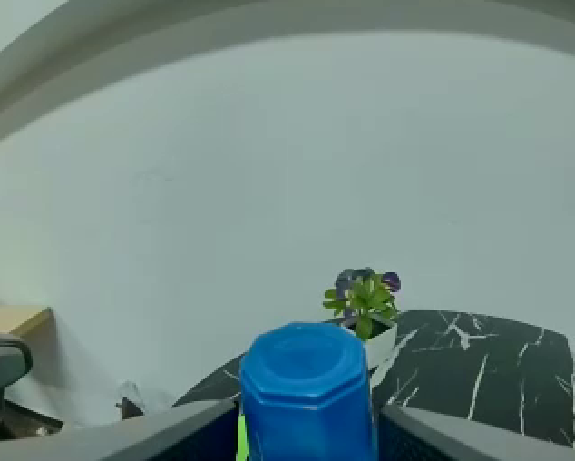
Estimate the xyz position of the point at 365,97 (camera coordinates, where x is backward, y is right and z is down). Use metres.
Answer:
(-0.530, 0.155, -0.275)

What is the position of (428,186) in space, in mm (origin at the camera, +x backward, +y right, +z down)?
(-543, 298, -101)

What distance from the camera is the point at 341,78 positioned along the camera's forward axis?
0.529 m

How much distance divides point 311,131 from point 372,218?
0.223 meters

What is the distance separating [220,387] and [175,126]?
54.9cm

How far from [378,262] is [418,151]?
253mm

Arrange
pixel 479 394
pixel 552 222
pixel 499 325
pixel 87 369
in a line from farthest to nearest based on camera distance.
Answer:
pixel 87 369
pixel 552 222
pixel 499 325
pixel 479 394

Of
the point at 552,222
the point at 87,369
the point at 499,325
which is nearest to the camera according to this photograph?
the point at 499,325

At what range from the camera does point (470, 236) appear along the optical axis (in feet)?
1.792

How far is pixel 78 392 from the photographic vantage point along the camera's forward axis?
2.762 ft

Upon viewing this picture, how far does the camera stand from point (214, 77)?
0.563 metres

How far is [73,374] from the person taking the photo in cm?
82.3

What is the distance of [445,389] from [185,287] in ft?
1.996

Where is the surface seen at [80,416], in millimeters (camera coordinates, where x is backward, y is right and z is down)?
(-884, -939, 781)

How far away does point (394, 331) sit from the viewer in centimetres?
38.5

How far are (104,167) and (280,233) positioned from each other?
0.486m

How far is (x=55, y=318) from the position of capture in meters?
0.776

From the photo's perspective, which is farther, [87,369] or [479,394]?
[87,369]

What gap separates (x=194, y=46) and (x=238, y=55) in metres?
0.107

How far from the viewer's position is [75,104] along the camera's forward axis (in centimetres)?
61.7

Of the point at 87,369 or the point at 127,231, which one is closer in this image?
the point at 127,231

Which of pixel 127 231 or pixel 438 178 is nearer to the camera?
pixel 438 178

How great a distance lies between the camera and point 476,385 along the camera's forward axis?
30.3cm
